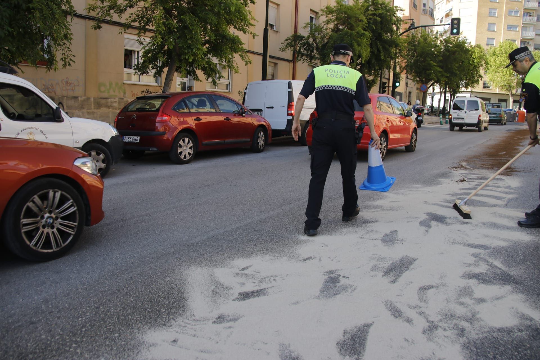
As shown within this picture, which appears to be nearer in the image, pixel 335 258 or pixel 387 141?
pixel 335 258

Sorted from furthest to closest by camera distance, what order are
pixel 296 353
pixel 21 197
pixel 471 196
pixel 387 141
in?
pixel 387 141, pixel 471 196, pixel 21 197, pixel 296 353

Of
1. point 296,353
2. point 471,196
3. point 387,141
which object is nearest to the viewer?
point 296,353

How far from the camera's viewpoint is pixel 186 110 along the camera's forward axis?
393 inches

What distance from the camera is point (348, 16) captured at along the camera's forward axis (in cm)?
2250

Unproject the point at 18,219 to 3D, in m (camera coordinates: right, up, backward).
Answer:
(-1.93, -0.30, -3.53)

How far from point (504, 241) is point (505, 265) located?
77 cm

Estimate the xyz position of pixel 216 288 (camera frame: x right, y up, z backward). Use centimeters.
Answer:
(-39, -78, -334)

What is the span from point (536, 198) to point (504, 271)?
357 cm

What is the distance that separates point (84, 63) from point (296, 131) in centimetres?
1298

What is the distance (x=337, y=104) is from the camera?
4.63 m

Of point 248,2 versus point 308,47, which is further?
point 308,47

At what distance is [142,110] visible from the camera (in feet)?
32.2

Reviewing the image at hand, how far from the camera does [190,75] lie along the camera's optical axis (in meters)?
15.4

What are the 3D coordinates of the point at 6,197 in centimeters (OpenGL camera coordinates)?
(-198, -13, -347)

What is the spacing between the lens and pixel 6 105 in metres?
6.27

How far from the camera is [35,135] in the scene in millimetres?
6613

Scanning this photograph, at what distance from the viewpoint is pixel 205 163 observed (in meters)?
10.2

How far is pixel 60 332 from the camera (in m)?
2.69

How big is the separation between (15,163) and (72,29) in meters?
13.1

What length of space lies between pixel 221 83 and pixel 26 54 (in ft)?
41.2

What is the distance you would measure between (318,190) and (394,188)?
313 cm
